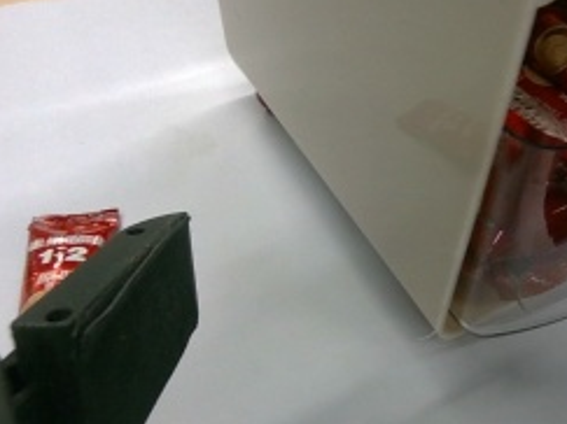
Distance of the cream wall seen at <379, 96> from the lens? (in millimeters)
107

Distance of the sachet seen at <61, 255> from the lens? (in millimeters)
161

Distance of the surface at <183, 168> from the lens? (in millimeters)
203

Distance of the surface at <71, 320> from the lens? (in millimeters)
67

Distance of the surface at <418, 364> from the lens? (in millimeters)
136

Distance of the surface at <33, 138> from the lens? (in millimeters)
224

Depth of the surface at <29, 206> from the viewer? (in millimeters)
195

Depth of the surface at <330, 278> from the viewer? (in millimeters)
160

